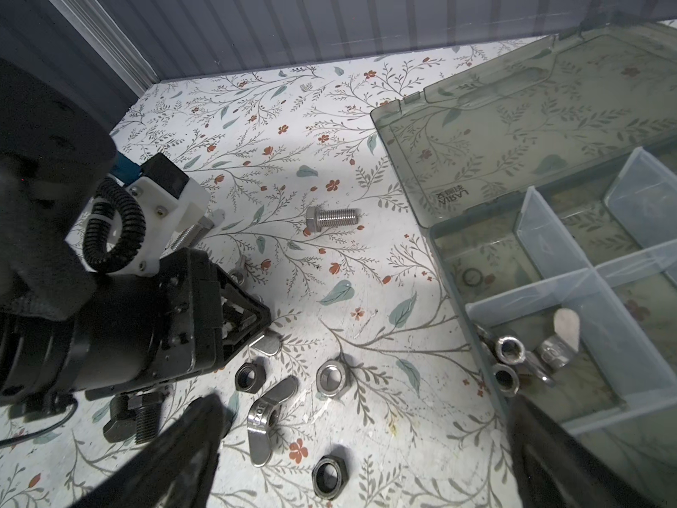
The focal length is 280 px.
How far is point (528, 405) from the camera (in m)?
0.09
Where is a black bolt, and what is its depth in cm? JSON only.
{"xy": [129, 418], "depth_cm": 23.3}
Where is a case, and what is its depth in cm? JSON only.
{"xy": [554, 246], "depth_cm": 18.7}
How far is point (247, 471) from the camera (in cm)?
20.9
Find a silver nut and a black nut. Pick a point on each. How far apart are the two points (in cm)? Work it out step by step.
Silver nut: pixel (334, 378), depth ≈ 22.0 cm
Black nut: pixel (250, 376), depth ≈ 24.2 cm
Gap across the image ≈ 7.4 cm
Depth gap = 24.2 - 22.0 = 2.2 cm
Total distance = √(gap across the image² + depth gap²) = √(7.4² + 2.2²) = 7.7 cm
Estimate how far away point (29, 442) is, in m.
0.27
